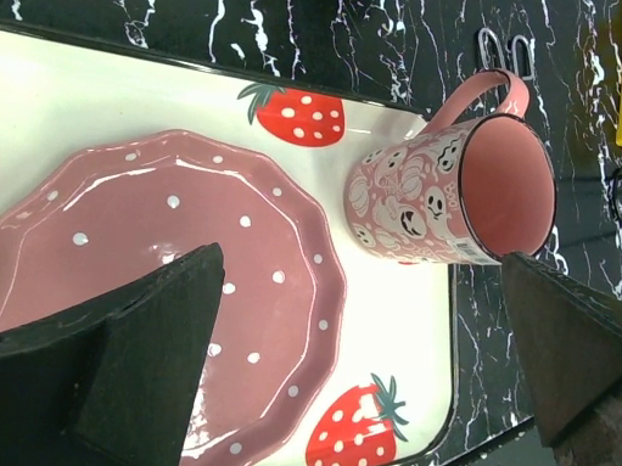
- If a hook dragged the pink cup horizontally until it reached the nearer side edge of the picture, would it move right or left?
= right
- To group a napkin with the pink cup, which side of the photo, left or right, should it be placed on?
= right
